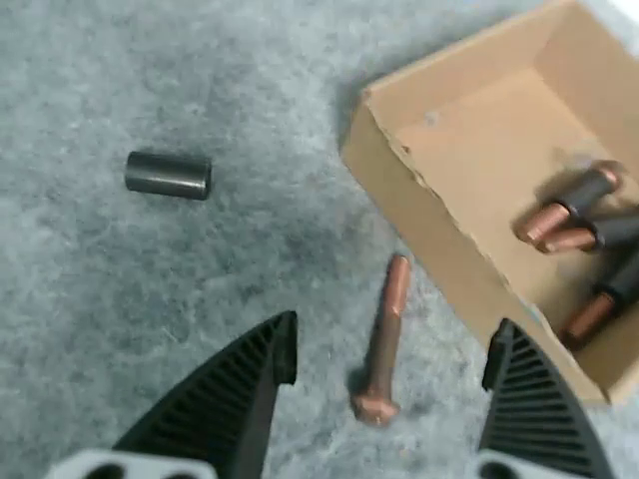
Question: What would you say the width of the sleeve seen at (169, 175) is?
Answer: 1.9 centimetres.

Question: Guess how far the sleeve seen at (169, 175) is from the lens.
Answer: 20.1 centimetres.

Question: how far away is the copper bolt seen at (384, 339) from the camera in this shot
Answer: 20.4 centimetres.

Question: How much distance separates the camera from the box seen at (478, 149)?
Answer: 26.9 centimetres.

